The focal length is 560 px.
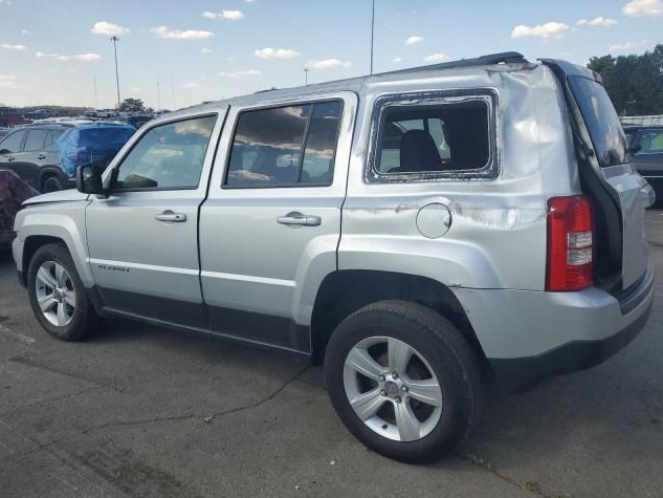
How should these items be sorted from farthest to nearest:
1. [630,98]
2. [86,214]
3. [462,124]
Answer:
[630,98] → [86,214] → [462,124]

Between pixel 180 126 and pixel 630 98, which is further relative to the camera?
pixel 630 98

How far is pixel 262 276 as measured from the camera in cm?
323

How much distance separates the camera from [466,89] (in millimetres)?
2636

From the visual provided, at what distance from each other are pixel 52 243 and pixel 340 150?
285cm

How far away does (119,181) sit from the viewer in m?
4.06

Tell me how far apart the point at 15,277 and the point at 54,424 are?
170 inches

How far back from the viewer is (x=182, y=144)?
12.5 feet

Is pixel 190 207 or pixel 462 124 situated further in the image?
pixel 190 207

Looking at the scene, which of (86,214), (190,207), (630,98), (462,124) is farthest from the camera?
(630,98)

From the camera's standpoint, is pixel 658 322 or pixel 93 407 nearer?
pixel 93 407

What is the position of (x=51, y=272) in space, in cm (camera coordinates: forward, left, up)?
(466, 231, -19)

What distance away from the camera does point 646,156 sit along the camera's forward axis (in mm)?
10474

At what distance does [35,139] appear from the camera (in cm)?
1142

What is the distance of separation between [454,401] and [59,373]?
2853mm

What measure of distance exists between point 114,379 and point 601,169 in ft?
10.7

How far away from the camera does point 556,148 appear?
7.97 ft

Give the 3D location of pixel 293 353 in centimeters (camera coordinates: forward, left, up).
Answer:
(328, 22, -61)

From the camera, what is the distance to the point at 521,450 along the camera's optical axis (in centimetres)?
291

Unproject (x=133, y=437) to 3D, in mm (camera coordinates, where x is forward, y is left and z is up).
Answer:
(3096, 1086, -1035)

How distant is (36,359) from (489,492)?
11.2 feet

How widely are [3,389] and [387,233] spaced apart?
111 inches

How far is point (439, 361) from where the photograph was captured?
2.59 metres
